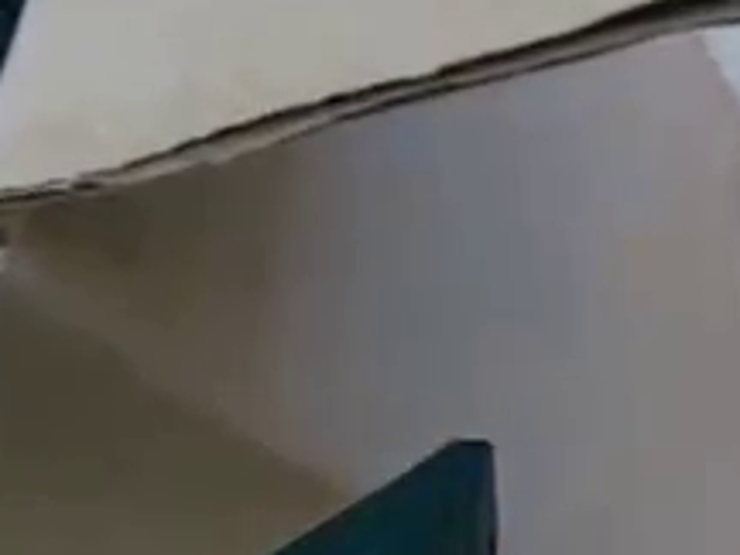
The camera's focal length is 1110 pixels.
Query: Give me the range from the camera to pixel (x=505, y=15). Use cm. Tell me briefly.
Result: Along the camera's viewing axis, pixel (x=505, y=15) is 8.7 cm out.
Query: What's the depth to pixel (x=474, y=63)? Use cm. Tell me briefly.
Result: Pixel (x=474, y=63) has a depth from the camera of 8.8 cm.
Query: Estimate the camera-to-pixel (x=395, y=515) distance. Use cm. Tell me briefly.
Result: Relative to the camera, pixel (x=395, y=515) sits at a depth of 8.8 cm.
